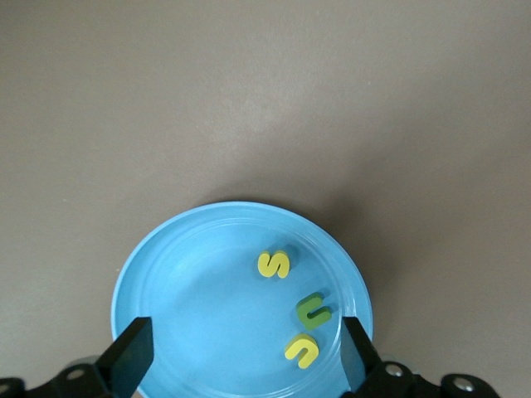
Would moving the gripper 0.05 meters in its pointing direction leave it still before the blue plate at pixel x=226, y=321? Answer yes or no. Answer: Yes
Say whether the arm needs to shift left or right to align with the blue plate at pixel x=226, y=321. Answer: Left
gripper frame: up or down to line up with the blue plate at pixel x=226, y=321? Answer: Down
